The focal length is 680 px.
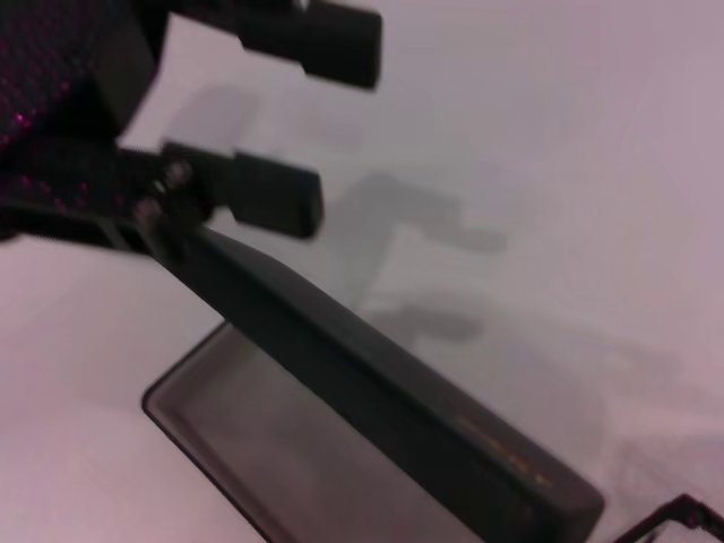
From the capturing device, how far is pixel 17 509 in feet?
0.823

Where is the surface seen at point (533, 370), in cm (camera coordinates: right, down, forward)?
(5.9, 3.5, 24.7)

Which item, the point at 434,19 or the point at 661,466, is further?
the point at 434,19

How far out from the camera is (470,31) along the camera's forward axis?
36.3cm

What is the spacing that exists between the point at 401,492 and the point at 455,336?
0.061 metres

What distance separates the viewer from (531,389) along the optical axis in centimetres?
24.3

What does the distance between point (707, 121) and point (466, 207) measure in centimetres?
11.1

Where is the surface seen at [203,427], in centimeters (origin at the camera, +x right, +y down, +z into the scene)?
(-6.3, 5.8, 26.0)

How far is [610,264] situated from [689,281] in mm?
28

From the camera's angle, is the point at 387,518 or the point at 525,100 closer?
the point at 387,518

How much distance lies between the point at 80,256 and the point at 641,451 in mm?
249

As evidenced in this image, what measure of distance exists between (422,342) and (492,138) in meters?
0.110

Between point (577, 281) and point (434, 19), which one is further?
point (434, 19)

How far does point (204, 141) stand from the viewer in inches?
13.72

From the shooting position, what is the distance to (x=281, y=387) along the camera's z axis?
26.4cm

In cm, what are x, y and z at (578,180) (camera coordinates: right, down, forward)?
(8.9, -4.0, 29.4)

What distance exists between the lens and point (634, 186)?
28.7cm

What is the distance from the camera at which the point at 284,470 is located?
0.804ft

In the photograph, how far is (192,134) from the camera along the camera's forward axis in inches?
13.90

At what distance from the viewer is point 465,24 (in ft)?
1.202

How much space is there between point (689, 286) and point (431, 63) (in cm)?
17.2
